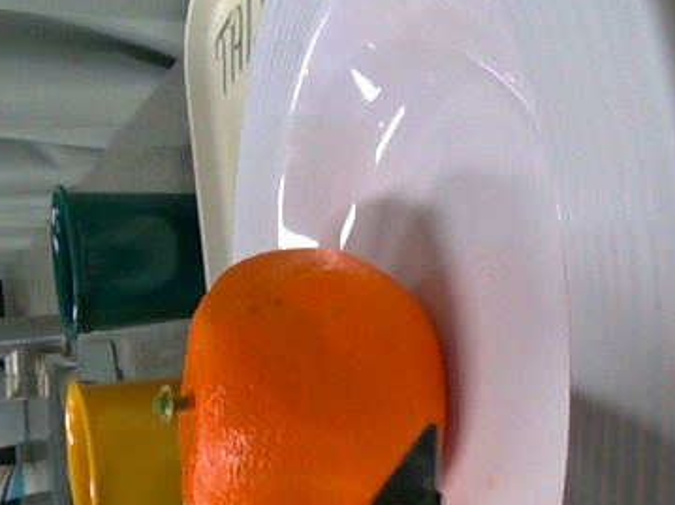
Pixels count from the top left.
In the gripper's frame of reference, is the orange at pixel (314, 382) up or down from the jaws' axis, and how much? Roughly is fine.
The up/down move of the end effector in its own frame that lines it up with the orange at pixel (314, 382) is 3 cm down.
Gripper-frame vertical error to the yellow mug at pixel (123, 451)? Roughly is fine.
The up/down offset of the yellow mug at pixel (123, 451) from the tool axis, in the gripper frame, is 17 cm down.
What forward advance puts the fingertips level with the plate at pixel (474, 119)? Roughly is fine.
The fingertips would draw level with the plate at pixel (474, 119) after a forward move of 8 cm.
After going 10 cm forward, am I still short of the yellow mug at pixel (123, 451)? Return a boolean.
true
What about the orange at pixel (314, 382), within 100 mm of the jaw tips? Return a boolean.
true
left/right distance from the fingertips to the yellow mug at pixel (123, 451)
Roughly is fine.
The horizontal offset in the image from the tool tip to the yellow mug at pixel (123, 451) is 16 cm to the left.
